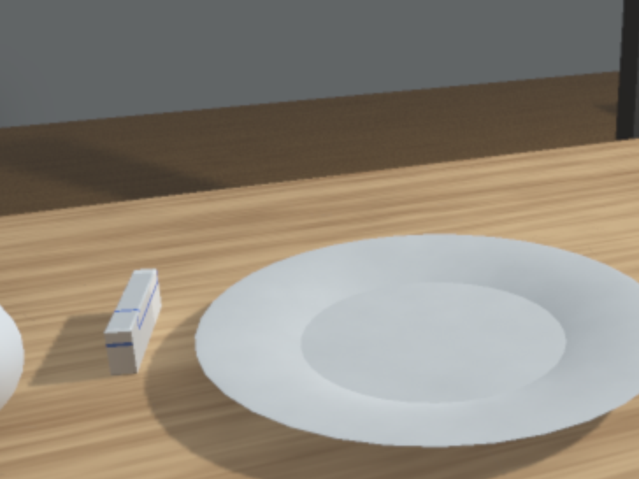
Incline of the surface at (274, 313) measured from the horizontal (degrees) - 15°
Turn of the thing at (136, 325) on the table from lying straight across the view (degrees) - 89°
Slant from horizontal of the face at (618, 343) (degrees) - 10°
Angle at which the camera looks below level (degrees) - 20°
